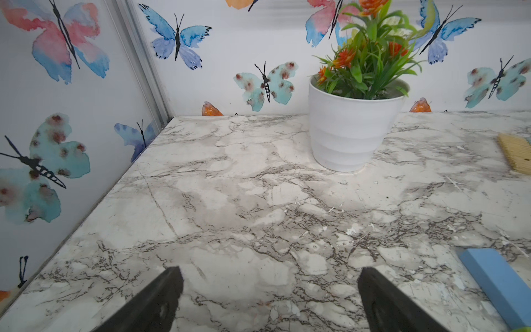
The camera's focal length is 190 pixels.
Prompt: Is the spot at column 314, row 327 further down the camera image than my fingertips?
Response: yes

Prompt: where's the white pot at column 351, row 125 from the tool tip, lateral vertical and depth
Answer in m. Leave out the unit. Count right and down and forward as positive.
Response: (0.104, -0.029, 0.167)

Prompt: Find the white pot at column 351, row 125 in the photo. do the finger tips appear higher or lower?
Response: lower

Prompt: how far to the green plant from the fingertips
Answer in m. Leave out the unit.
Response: 0.219

